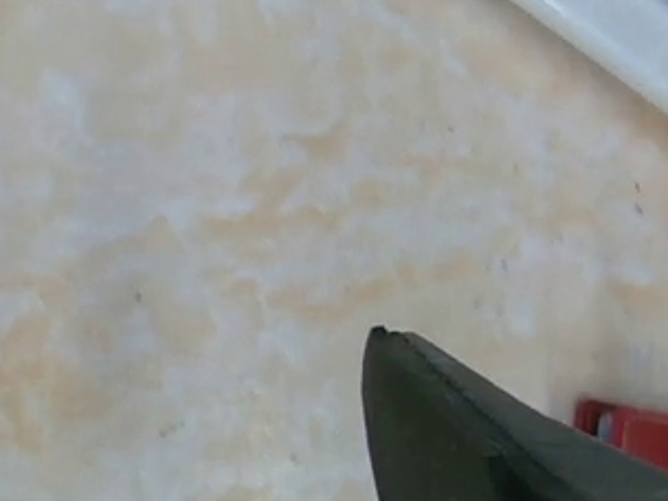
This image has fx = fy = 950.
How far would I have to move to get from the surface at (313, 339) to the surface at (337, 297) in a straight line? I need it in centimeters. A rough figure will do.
2
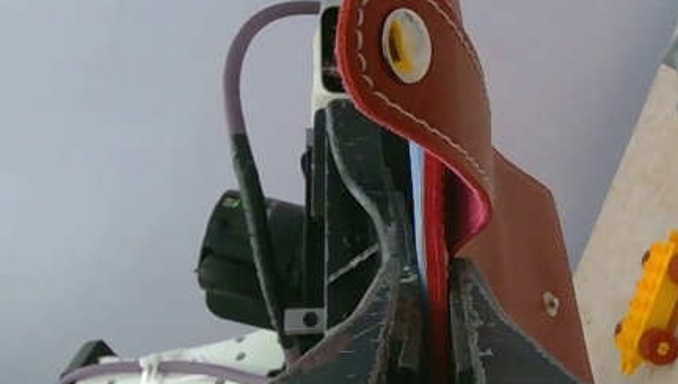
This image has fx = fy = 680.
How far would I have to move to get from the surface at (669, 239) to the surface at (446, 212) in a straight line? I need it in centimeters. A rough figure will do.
45
